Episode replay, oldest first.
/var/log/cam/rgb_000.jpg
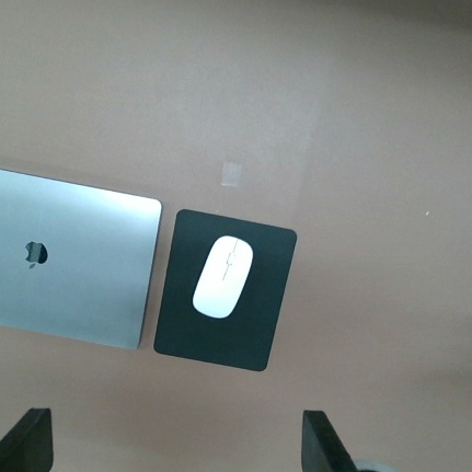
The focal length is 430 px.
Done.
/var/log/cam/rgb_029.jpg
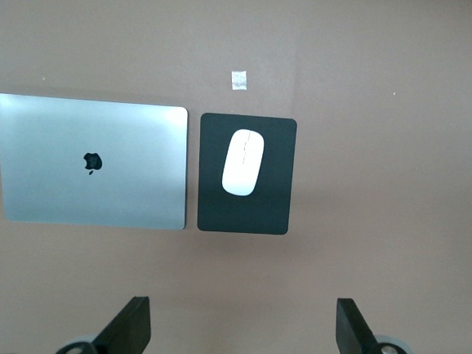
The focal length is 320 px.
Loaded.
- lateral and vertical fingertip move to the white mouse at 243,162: 2.4 cm left, 6.8 cm up
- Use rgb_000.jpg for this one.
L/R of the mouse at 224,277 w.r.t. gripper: Right
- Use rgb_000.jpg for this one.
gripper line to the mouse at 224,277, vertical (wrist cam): 0.5 cm up
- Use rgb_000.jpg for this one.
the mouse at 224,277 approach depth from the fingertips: 39.4 cm
